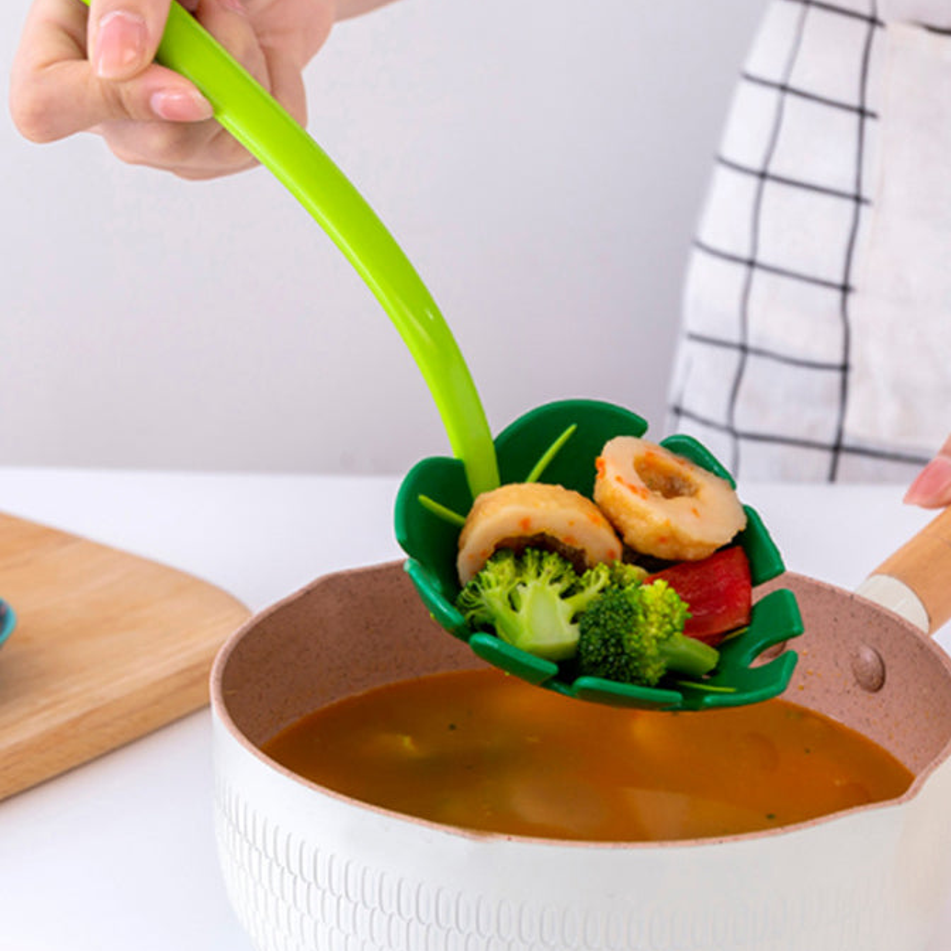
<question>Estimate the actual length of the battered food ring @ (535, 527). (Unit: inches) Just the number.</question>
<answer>1.5</answer>
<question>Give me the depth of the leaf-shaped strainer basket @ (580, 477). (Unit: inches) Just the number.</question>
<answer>26.6</answer>
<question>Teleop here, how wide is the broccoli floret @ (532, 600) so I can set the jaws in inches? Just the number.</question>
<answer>1.3</answer>
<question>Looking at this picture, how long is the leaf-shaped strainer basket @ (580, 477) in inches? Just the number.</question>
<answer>4.4</answer>
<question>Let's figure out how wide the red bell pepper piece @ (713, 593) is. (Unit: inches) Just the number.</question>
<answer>1.1</answer>
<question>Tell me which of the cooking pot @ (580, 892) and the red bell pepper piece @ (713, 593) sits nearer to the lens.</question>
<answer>cooking pot</answer>
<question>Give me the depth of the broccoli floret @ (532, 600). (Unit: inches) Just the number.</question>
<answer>23.7</answer>
